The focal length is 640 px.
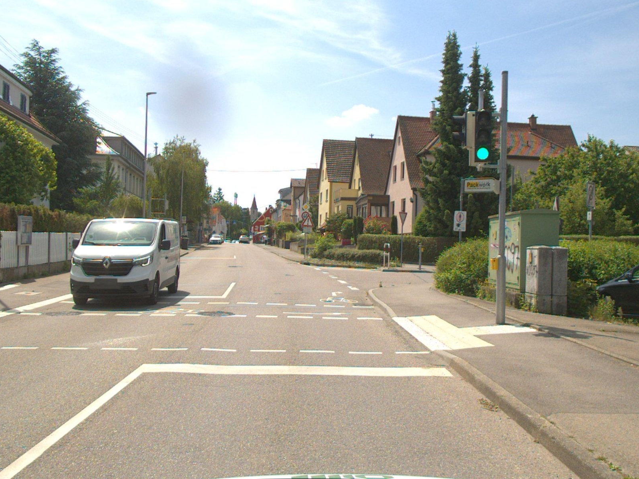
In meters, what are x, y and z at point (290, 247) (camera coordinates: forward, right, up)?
(68.91, -3.16, -0.80)

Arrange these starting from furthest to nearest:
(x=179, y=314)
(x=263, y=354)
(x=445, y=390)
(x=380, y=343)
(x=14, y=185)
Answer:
(x=14, y=185), (x=179, y=314), (x=380, y=343), (x=263, y=354), (x=445, y=390)

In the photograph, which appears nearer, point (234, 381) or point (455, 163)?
point (234, 381)

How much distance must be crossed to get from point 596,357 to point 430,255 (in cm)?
2982

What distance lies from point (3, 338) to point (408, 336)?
21.8 ft

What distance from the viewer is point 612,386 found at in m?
6.56

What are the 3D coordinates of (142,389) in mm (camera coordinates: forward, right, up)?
(6775, -1861, -1505)

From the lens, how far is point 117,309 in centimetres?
1453

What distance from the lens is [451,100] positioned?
3746 cm

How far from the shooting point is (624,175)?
39.6m

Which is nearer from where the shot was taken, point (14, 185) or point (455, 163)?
point (14, 185)

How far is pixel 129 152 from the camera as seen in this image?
72045 mm

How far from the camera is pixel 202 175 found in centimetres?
7371

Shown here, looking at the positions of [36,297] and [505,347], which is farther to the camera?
[36,297]

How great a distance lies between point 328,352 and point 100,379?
3243 millimetres

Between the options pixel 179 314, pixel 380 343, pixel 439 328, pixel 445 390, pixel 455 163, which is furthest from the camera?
pixel 455 163

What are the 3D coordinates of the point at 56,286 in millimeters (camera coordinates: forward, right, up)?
(19461, -7997, -1343)

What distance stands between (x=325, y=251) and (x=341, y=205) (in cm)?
2751

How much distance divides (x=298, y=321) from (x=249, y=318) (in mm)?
1055

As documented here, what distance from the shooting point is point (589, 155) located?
132 ft

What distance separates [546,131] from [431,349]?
4907 centimetres

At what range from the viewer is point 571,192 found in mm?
38712

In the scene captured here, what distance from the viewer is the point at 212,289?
20.3 metres
